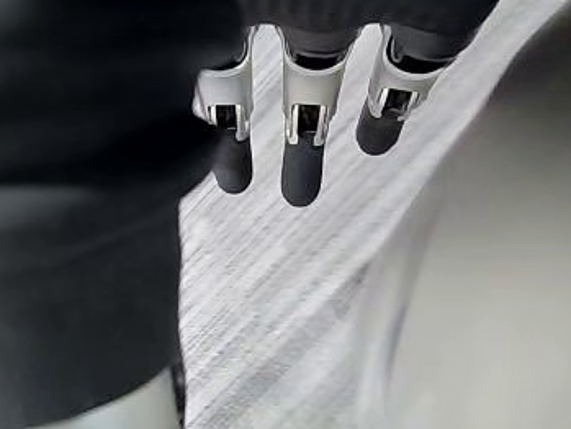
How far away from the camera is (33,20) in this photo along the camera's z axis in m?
0.042

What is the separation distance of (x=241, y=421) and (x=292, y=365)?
0.296 ft

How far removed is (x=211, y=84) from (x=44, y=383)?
114mm

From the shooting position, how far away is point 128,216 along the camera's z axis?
0.054 meters

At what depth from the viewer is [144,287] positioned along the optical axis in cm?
6.0

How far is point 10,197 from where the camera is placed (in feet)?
0.154

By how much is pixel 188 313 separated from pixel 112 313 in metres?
0.606

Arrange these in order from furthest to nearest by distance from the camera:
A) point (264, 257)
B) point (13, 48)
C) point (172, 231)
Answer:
1. point (264, 257)
2. point (172, 231)
3. point (13, 48)

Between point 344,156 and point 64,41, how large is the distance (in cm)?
57.9

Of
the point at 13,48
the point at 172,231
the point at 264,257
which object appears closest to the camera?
the point at 13,48

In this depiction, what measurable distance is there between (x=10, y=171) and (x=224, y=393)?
589 millimetres

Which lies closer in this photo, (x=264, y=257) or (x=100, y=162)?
(x=100, y=162)

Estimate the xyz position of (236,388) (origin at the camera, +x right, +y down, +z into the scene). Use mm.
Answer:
(-59, 208, 589)

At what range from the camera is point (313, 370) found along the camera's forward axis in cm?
55.8

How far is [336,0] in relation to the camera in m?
0.073

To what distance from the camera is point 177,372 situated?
0.234 feet

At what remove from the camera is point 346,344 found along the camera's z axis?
551 mm

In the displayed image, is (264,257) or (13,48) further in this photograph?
(264,257)

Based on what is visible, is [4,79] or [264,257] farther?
[264,257]

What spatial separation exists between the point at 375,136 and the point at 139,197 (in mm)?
138

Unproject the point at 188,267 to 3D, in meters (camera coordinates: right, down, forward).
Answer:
(-0.131, 0.071, 0.660)

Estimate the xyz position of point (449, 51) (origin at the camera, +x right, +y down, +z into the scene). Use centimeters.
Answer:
(3.4, -3.4, 10.3)

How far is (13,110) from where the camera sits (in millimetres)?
45
